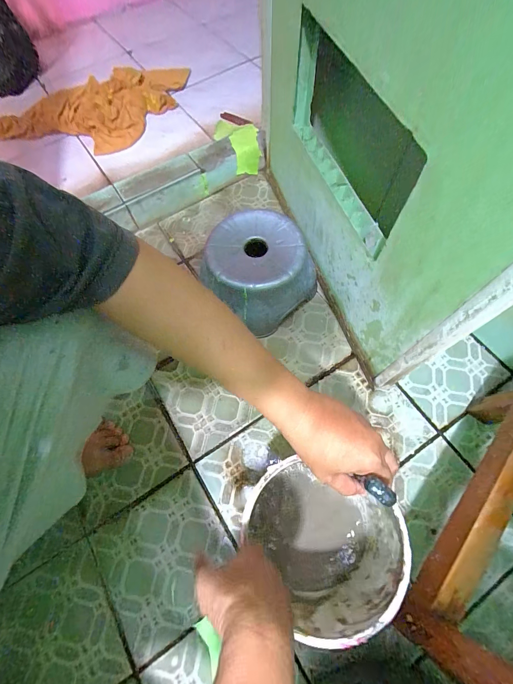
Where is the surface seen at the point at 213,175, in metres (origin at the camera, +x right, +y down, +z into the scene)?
(-0.116, -0.452, 0.816)

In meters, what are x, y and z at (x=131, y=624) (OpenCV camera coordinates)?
(-0.191, 0.433, 0.460)

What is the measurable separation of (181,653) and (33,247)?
0.571 m

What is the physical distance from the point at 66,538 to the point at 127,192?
78.0cm

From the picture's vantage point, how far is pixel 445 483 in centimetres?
50.8

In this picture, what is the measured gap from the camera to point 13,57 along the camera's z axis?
1.148 metres

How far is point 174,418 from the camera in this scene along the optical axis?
0.581m

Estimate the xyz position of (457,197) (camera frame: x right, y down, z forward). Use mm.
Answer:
(180, -130, 270)

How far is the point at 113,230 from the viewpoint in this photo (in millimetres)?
244

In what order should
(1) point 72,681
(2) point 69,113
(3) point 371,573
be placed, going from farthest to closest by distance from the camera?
(2) point 69,113 → (1) point 72,681 → (3) point 371,573

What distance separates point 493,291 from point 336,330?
0.366 metres

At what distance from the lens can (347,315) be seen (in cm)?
56.9

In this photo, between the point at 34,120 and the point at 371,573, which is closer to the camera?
the point at 371,573

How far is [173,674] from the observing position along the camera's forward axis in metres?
0.429

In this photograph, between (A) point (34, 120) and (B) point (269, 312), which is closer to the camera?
(B) point (269, 312)

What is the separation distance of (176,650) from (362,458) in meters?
0.435

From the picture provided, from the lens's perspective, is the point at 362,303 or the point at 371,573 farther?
the point at 362,303

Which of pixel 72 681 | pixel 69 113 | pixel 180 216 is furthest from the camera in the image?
pixel 69 113

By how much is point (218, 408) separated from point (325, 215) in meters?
0.408

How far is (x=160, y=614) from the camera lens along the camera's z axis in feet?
1.512

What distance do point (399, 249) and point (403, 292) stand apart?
5.5cm

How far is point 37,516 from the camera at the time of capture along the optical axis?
345mm

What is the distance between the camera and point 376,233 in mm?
457
